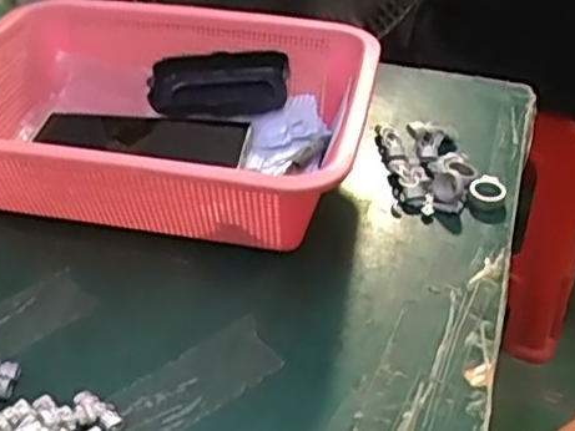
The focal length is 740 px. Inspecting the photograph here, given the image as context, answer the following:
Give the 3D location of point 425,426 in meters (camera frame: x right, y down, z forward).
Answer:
(0.072, 0.110, 0.386)

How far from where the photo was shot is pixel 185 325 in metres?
0.440

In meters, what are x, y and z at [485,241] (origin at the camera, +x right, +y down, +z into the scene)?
(0.136, 0.018, 0.508)

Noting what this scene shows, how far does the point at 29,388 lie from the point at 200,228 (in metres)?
0.144

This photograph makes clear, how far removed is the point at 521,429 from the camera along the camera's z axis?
119.9cm

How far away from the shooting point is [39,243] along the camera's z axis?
0.496 meters

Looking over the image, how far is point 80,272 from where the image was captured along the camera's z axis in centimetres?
46.7

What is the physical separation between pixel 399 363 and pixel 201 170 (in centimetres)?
15.8

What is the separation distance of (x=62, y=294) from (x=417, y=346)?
218 millimetres

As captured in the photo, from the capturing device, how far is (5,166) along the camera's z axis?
0.463 m

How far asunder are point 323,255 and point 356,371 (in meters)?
0.094

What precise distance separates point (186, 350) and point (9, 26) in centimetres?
30.8

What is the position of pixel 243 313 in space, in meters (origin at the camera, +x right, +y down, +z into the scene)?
(-0.027, 0.059, 0.446)

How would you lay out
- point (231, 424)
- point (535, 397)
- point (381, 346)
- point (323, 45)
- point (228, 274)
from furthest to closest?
point (535, 397) → point (323, 45) → point (228, 274) → point (381, 346) → point (231, 424)

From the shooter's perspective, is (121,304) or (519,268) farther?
(519,268)

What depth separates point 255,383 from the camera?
0.406 meters

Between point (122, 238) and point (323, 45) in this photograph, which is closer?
point (122, 238)

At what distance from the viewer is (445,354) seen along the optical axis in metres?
0.426

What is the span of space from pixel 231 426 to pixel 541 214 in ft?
3.267

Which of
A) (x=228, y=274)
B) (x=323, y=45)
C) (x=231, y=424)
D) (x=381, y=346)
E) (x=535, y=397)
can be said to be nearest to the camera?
(x=231, y=424)

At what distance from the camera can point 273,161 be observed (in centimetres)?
54.0

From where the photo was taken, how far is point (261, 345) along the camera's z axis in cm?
42.8
